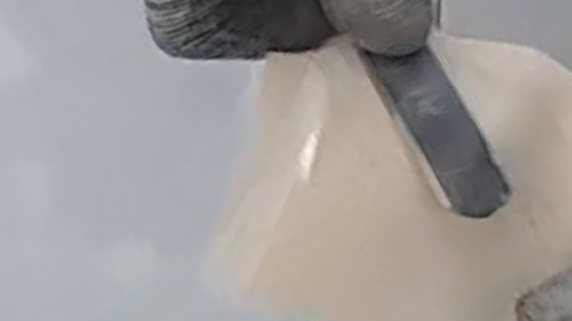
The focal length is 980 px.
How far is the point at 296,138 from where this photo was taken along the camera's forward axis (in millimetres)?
179

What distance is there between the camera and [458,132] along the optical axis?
17.9 centimetres

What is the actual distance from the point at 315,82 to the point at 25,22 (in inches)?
13.21

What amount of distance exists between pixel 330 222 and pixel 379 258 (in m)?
0.011

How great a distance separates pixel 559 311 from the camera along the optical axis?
165mm

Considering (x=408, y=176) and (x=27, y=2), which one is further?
(x=27, y=2)

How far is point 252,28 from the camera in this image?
0.602 feet

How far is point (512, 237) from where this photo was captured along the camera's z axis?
0.180m

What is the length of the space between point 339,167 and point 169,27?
0.040 meters

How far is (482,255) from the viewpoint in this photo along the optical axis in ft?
0.584

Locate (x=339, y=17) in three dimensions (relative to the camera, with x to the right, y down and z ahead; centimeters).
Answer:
(1.0, -2.6, 18.1)

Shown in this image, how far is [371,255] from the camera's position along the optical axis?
17.3 centimetres

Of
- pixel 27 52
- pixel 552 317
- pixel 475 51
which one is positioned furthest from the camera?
pixel 27 52

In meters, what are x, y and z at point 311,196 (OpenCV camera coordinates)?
(0.004, 0.006, 0.172)

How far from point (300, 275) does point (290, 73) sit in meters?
0.041

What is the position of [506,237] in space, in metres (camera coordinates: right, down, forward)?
(0.041, 0.014, 0.180)

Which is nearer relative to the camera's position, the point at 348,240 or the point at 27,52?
the point at 348,240

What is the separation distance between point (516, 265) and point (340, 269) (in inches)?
1.32

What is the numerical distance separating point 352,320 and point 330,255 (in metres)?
0.013

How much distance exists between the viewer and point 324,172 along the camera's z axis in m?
0.174

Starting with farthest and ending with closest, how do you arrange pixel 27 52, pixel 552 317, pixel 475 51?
1. pixel 27 52
2. pixel 475 51
3. pixel 552 317

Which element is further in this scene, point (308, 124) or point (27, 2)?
point (27, 2)

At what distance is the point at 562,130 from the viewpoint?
0.603ft
